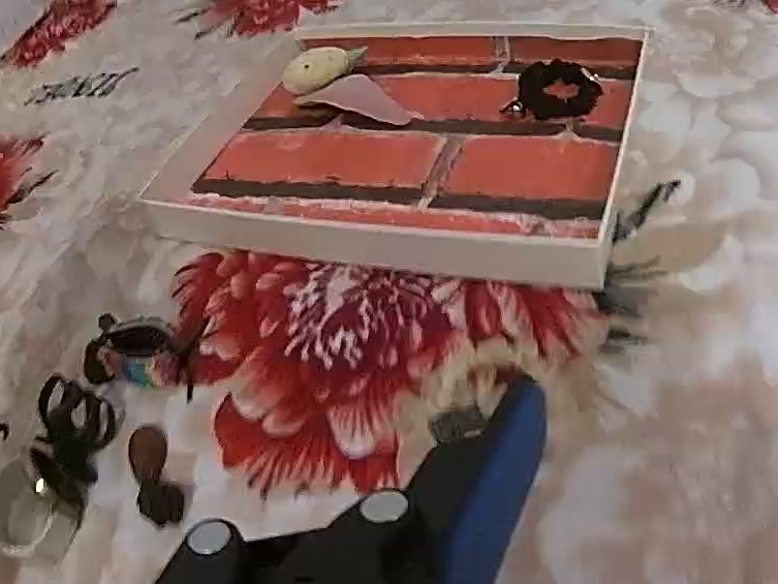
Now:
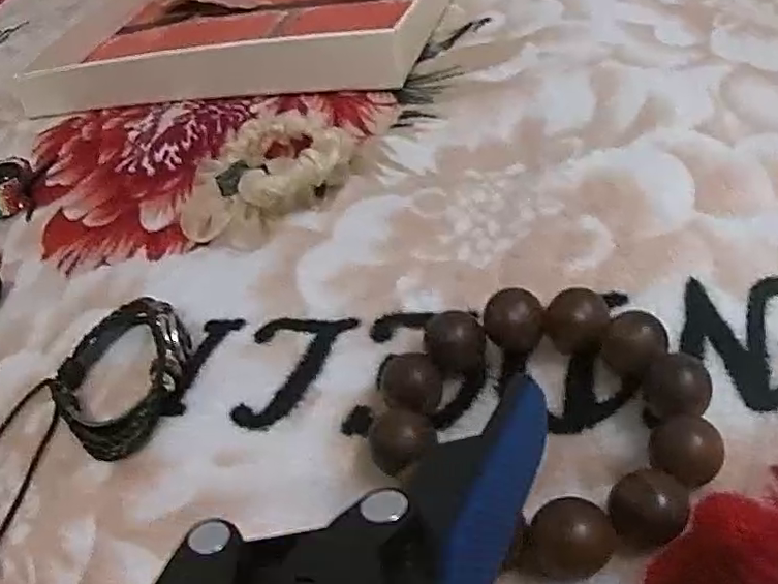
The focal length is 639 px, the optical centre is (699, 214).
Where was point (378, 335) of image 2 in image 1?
out of view
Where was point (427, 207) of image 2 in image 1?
[656, 467]
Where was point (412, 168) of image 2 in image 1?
[631, 408]
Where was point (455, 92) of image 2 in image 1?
[661, 304]
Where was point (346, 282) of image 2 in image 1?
[591, 556]
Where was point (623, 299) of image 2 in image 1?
out of view
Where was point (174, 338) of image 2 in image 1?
out of view
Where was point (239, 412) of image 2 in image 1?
out of view
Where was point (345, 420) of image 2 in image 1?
out of view
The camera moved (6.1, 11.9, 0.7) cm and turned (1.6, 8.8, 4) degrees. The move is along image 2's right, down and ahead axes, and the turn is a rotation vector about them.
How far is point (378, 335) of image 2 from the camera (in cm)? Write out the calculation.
Match in image 1: out of view, so can't triangulate
Estimated depth ≈ 18.6 cm
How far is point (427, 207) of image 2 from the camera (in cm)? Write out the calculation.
Match in image 1: (656, 467)
Lens distortion: too large to triangulate
Estimated depth ≈ 23.7 cm
